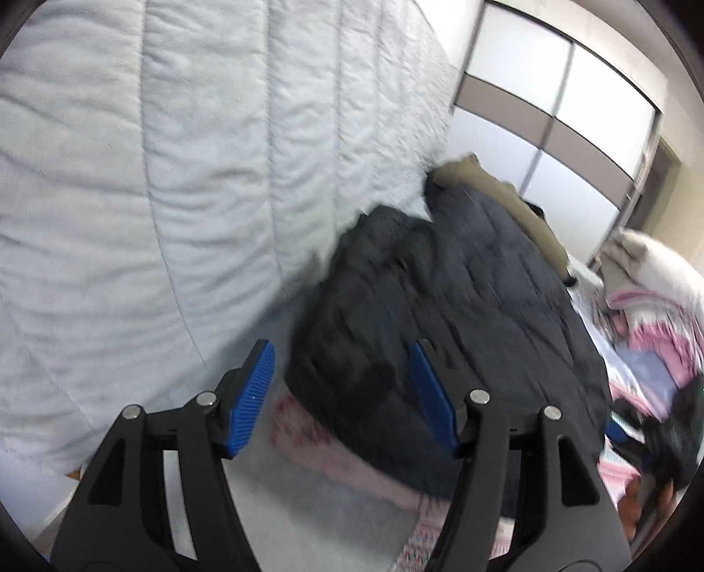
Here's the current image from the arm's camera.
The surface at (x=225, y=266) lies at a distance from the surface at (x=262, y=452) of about 20.9 centimetres.
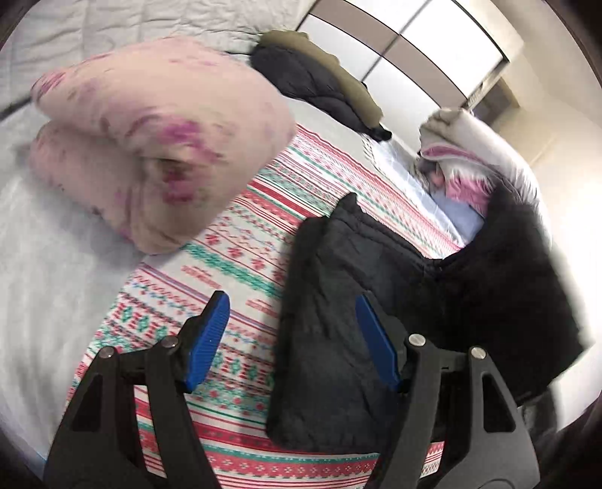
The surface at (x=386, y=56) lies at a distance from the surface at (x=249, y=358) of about 251.4 centimetres.
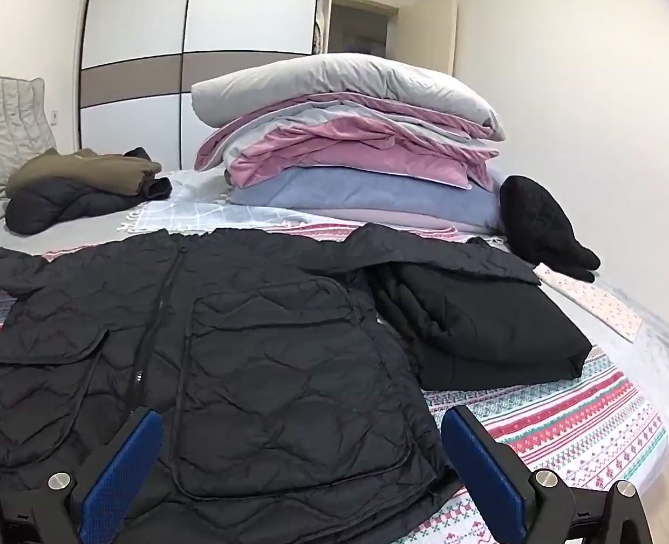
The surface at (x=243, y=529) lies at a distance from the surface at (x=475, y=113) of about 108.2 centimetres.
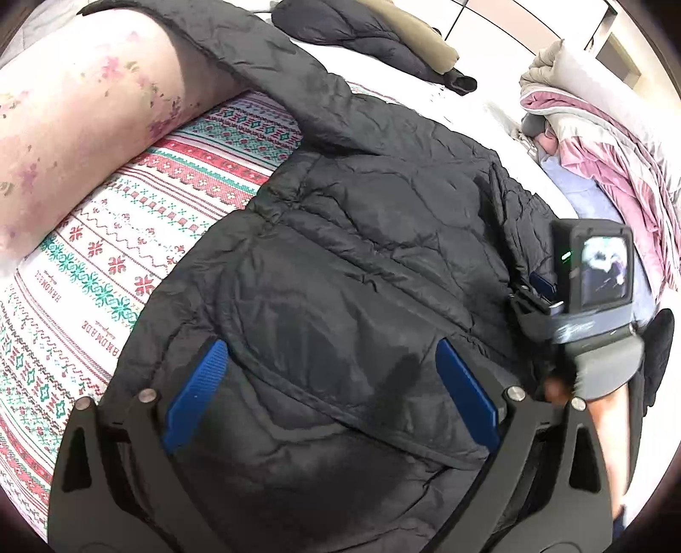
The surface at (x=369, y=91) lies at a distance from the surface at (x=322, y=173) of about 30.6 centimetres.
